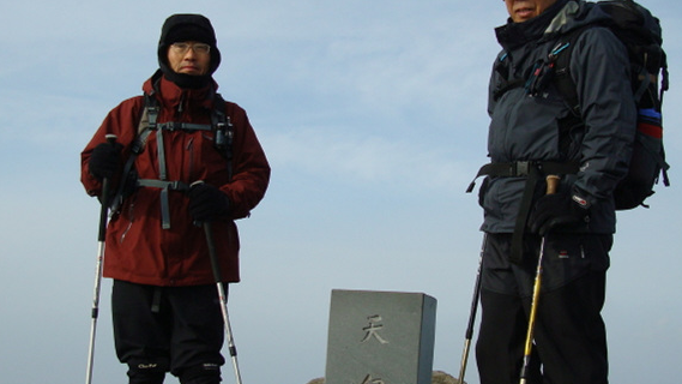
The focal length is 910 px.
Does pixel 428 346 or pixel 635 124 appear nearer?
pixel 635 124

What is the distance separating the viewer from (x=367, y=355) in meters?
5.35

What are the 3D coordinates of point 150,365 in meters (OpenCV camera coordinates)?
(-1.10, 1.00, 5.29)

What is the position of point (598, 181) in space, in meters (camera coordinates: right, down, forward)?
(1.27, -0.05, 4.48)

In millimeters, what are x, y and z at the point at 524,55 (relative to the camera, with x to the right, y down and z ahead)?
(1002, -743, 4994)

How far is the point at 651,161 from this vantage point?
187 inches

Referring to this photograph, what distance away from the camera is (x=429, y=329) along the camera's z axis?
5.63 m

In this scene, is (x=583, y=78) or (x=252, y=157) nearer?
(x=583, y=78)

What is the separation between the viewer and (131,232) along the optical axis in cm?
545

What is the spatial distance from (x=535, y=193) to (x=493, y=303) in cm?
66

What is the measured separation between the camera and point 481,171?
5.12 m

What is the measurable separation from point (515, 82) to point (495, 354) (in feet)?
4.87

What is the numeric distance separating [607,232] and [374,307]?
1.43 m

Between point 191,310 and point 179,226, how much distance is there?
0.50m

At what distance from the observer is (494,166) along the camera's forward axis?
16.3ft

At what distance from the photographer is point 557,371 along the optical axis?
4584 millimetres

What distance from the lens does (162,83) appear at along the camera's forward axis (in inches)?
225

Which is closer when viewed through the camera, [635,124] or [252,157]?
[635,124]

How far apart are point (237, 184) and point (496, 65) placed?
1684 millimetres

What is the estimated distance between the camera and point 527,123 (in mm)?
4851

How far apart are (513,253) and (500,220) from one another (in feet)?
0.75
